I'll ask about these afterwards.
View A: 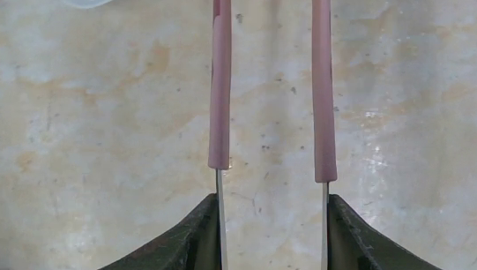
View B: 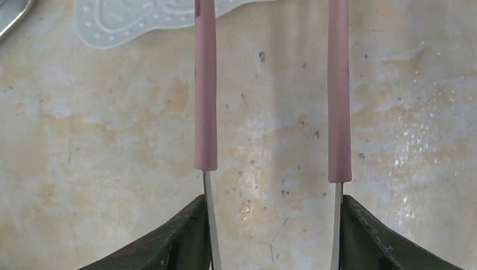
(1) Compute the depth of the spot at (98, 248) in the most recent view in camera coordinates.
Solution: Around 265 millimetres.
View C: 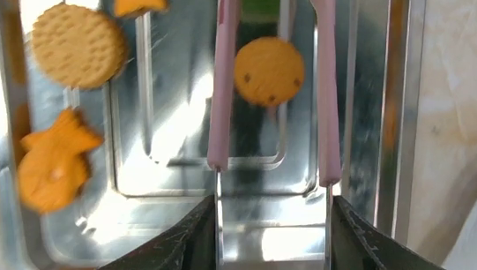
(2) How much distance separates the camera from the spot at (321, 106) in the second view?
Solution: About 223 millimetres from the camera.
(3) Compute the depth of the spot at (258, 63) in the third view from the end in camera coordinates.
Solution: 245 millimetres or so.
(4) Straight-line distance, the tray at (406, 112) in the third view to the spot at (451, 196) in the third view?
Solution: About 75 millimetres.
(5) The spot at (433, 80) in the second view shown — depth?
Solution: The depth is 207 millimetres.
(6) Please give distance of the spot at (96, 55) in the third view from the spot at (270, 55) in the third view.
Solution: Somewhere around 100 millimetres.
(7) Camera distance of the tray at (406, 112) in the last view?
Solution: About 236 millimetres.
